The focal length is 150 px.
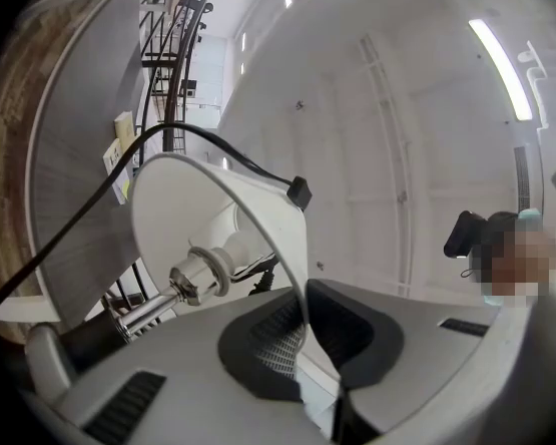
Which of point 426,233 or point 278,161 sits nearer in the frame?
point 426,233

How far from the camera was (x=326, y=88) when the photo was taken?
6.716 feet

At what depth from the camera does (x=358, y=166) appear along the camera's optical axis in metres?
2.079

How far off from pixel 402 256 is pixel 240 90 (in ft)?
20.051

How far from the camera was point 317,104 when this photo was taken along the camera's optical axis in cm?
225.7

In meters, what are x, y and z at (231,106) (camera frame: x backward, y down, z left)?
(-4.467, -4.077, 1.759)

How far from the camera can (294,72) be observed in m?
2.352

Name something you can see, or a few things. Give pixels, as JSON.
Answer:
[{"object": "shade", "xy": [270, 216]}, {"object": "bulb socket", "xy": [200, 272]}]

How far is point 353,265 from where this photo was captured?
258.0cm

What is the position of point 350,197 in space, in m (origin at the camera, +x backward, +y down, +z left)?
(-2.341, -0.406, -1.214)

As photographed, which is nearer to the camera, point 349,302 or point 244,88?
point 349,302

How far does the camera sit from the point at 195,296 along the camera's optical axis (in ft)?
0.455

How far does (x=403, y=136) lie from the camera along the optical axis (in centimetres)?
141.0

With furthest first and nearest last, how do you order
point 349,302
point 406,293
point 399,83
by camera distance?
point 406,293, point 399,83, point 349,302

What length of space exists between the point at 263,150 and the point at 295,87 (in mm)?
1756

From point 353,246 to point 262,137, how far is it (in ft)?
11.311

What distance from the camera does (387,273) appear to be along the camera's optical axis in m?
2.047

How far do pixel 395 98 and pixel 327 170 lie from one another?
1.606 m
